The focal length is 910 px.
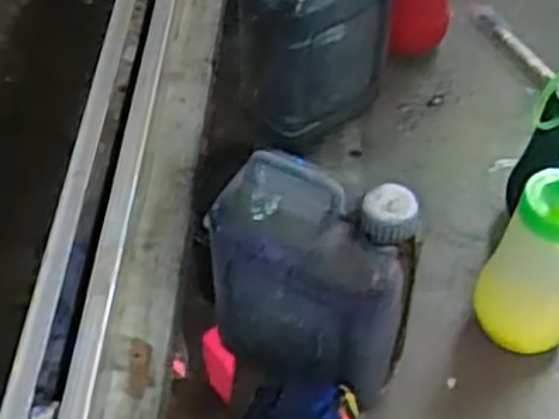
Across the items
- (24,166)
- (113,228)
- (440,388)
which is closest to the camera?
(440,388)

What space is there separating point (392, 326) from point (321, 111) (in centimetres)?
22.6

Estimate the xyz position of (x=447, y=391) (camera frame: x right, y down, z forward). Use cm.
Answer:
(10.3, 11.3, 56.0)

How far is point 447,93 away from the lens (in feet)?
2.375

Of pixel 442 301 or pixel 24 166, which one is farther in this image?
pixel 24 166

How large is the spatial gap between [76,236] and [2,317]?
0.912m

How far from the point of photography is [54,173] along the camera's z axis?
1.693 m

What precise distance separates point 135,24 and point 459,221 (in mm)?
321

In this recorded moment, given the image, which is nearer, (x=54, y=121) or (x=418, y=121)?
(x=418, y=121)

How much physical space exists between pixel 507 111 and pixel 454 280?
17.0 centimetres

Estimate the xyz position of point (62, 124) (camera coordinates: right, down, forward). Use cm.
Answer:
(-42.2, -16.6, 179.2)

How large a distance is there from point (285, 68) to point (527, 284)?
8.42 inches

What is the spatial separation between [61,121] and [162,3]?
3.503 ft

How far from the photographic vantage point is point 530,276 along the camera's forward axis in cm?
53.8

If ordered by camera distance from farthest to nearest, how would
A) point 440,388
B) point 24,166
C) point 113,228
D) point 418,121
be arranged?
1. point 24,166
2. point 418,121
3. point 113,228
4. point 440,388

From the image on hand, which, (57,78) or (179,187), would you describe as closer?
(179,187)

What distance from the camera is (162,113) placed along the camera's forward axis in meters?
0.718

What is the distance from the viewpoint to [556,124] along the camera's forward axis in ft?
1.796

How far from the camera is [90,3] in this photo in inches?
77.30

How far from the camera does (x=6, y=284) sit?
151.7 cm

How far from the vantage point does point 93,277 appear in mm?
595

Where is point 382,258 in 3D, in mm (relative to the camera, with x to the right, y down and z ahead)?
(51, 24, 452)

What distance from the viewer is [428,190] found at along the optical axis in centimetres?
66.1
